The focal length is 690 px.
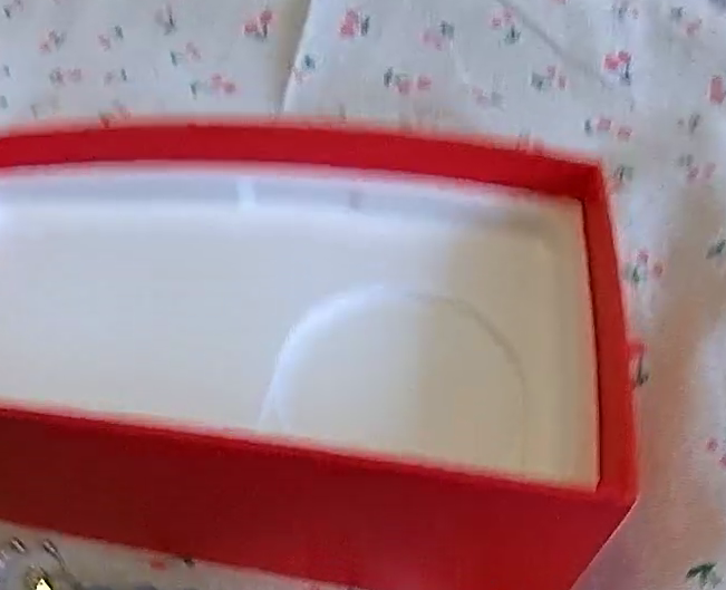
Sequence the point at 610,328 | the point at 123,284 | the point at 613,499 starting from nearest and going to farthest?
the point at 613,499 → the point at 610,328 → the point at 123,284

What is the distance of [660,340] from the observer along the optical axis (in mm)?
185

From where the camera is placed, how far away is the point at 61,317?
0.151 metres

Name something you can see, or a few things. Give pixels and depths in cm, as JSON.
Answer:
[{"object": "box", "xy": [278, 535], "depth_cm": 12.4}]

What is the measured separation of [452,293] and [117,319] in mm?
74

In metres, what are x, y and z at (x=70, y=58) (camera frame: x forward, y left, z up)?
(0.302, 0.134, 0.123)

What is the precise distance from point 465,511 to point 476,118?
0.177m

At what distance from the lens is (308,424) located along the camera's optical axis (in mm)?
129

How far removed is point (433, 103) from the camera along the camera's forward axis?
0.258 meters

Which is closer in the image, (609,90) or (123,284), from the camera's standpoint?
(123,284)

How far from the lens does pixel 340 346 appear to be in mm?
142

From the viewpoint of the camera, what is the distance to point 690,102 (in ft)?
0.856

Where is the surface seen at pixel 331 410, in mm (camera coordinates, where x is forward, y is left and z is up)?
(131, 6, -22)

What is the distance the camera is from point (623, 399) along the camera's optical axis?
0.373ft

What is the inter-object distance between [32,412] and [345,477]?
2.16 inches

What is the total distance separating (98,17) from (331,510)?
0.300 m

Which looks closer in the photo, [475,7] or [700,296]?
[700,296]

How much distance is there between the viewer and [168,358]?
0.462ft
